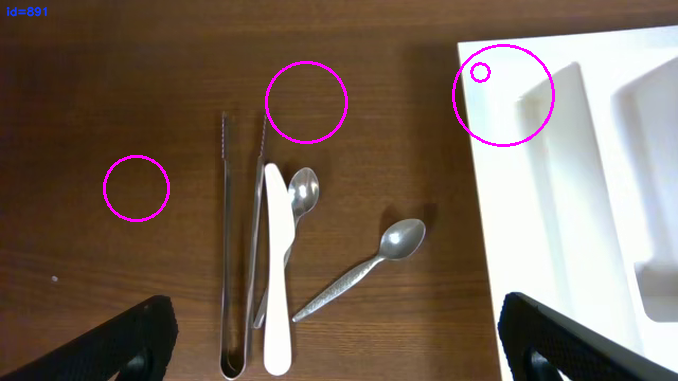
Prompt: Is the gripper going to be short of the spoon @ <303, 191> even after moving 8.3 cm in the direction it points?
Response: yes

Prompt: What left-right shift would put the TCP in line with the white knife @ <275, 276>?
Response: Should be 5.4 cm to the left.

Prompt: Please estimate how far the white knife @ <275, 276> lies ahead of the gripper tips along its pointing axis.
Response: Roughly 16.0 cm ahead of the tips.

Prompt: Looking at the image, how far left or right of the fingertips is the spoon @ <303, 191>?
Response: From here, 3.0 cm to the left.

